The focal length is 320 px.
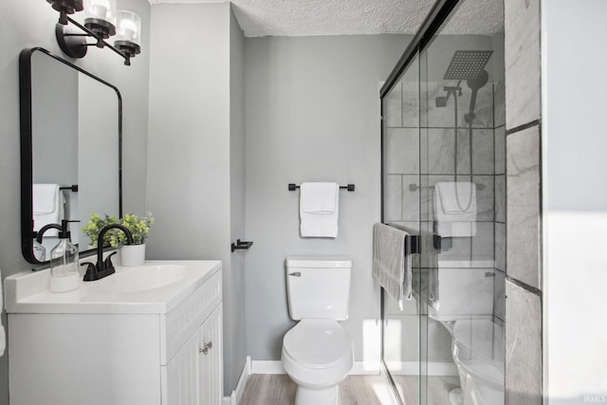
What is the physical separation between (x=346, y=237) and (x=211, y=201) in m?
0.96

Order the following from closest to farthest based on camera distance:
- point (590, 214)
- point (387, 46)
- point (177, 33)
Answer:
point (590, 214), point (177, 33), point (387, 46)

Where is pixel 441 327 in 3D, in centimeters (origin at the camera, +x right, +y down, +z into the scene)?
(54, 49, 126)

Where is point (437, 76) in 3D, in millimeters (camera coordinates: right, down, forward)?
(550, -517, 1314)

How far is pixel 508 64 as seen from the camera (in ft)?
1.91

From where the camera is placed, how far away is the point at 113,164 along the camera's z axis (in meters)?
1.55

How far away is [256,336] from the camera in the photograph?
2.26m

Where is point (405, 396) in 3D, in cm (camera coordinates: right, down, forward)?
(55, 105, 173)

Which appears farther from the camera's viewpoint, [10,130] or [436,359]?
[436,359]

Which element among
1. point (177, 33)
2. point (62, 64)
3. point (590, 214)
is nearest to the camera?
point (590, 214)

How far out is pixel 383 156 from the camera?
2199 mm

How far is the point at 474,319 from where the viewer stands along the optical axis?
39.2 inches

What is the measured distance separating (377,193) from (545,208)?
69.1 inches

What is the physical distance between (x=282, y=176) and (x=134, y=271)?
1138 millimetres

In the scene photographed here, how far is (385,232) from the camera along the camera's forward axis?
1.91 metres

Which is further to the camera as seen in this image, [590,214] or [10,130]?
[10,130]

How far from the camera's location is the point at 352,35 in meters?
2.21

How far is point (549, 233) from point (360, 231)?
5.79 feet

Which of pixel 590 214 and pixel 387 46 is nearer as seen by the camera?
pixel 590 214

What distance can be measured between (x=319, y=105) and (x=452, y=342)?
1654 mm

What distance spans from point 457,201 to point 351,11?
4.65ft

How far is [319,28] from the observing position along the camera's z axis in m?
2.13

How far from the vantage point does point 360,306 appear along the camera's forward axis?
2.24 metres
